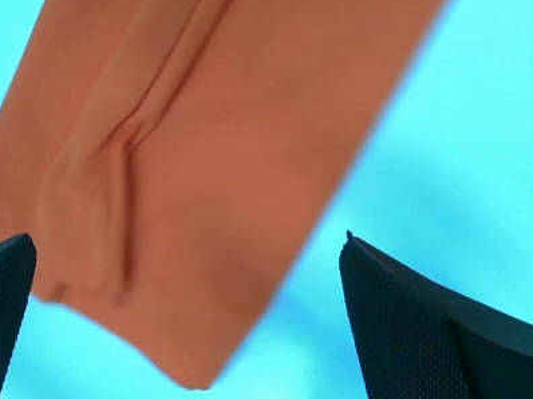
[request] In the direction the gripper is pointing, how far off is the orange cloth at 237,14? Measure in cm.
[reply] Roughly 18 centimetres.
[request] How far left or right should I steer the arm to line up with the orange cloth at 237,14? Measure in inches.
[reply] Right by 1 inch.
